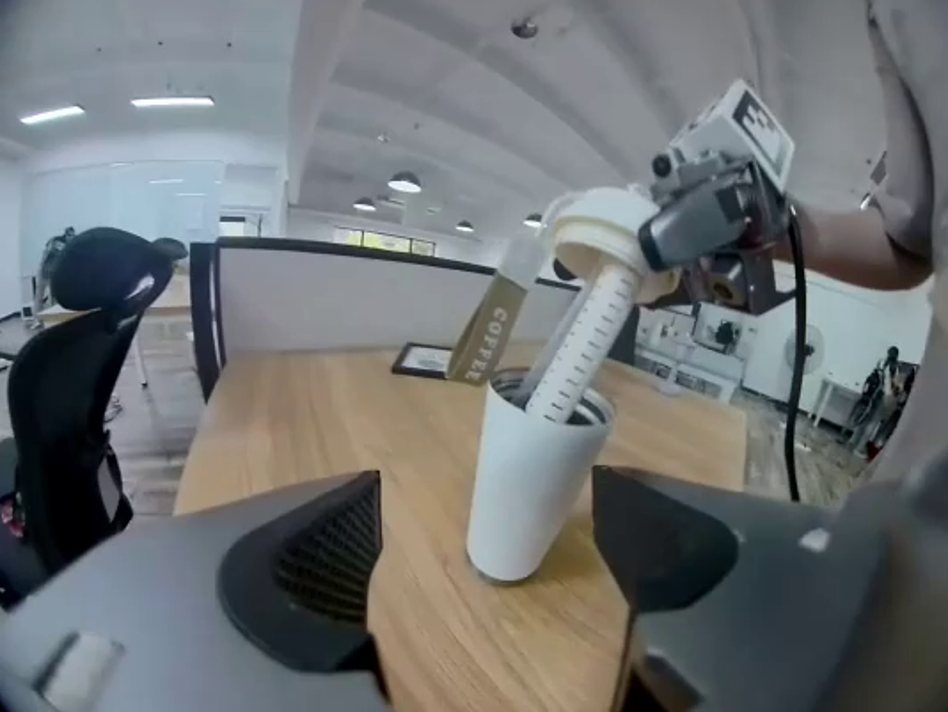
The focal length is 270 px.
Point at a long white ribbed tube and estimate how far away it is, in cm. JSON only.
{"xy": [599, 322], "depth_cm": 13.2}
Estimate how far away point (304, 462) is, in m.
0.268
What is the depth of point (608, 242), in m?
0.124
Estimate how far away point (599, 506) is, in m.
0.084
